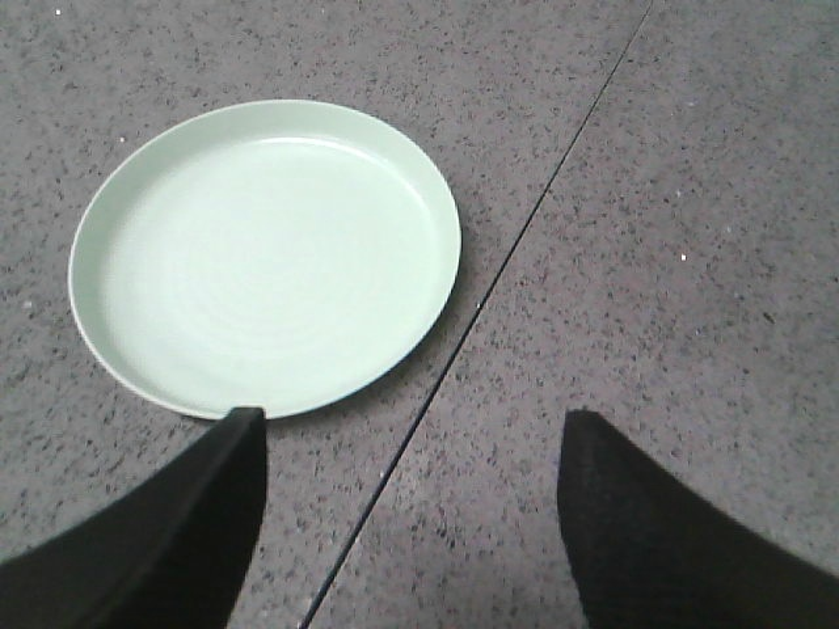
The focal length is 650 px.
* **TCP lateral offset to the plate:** 7.4 cm left
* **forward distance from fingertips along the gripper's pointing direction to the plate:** 20.7 cm
